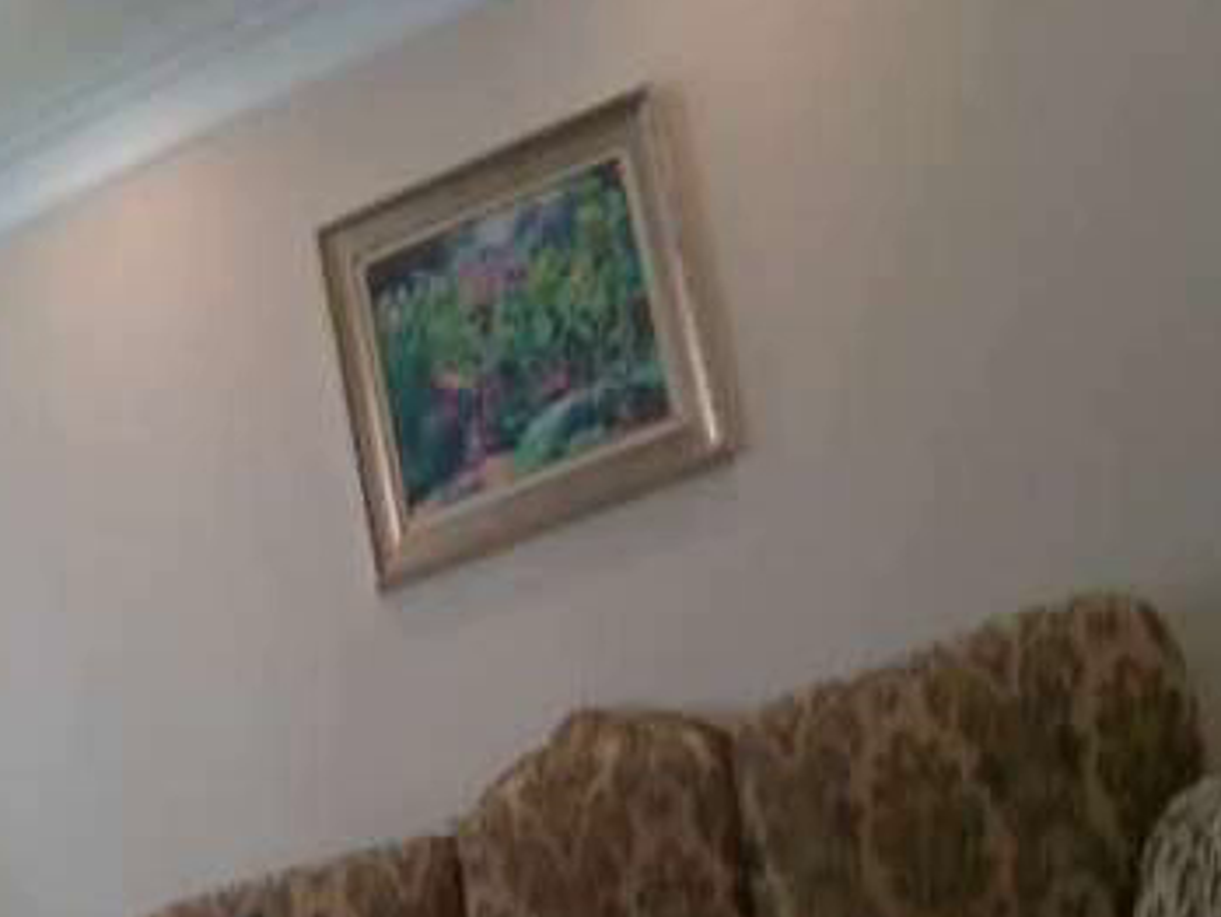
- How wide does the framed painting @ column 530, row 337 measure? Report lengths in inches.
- It measures about 31.7 in.
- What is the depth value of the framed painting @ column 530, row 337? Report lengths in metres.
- Looks like 2.498 m.
